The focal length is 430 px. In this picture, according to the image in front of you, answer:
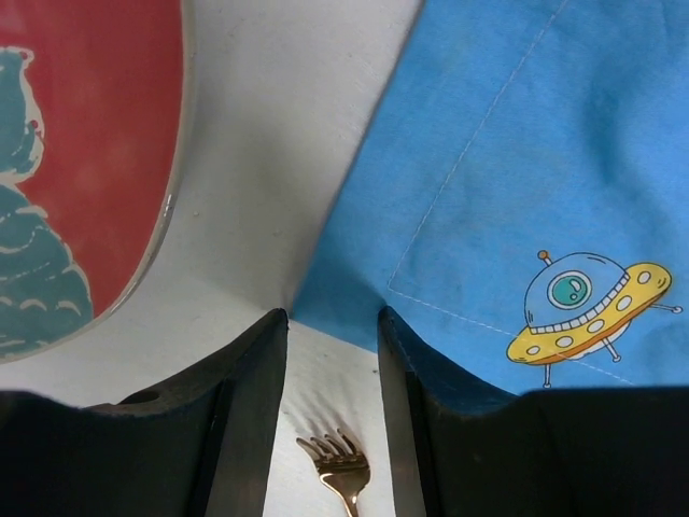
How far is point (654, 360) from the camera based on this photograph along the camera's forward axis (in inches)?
6.05

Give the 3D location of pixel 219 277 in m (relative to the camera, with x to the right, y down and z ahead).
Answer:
(-0.044, 0.005, 0.148)

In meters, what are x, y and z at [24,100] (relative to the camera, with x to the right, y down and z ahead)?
(-0.088, -0.044, 0.115)

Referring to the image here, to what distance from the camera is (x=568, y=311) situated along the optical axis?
14.6 centimetres

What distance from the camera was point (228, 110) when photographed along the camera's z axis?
0.123 metres

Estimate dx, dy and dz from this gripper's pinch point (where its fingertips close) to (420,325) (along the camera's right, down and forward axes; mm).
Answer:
(32, 4, 4)

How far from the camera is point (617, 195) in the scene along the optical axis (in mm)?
127

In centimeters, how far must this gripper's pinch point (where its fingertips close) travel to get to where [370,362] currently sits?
2.7

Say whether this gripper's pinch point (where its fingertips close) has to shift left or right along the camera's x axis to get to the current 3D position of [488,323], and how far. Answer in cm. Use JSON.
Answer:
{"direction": "right", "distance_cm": 5.5}

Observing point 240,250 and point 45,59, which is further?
point 240,250

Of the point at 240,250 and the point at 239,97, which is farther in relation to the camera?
the point at 240,250

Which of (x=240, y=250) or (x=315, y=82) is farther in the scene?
(x=240, y=250)

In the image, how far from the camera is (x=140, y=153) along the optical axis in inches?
4.35

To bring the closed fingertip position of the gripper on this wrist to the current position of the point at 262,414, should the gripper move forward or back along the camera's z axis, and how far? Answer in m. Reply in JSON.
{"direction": "back", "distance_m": 0.045}

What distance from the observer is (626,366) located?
0.156 m

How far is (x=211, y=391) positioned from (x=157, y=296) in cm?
8.8

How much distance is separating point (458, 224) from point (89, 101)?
11.0 cm

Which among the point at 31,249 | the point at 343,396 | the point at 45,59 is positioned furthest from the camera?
the point at 343,396

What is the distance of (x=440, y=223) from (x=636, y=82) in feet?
0.210

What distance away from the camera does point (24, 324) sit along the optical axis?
137mm

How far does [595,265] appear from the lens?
0.138m

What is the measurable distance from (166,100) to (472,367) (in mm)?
133

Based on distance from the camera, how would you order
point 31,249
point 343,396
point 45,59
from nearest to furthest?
1. point 45,59
2. point 31,249
3. point 343,396

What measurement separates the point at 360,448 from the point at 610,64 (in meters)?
0.164

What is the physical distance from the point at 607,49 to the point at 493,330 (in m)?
0.092

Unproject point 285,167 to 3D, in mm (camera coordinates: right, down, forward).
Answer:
(-19, -29, 130)

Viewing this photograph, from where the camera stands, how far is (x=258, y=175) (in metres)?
0.131
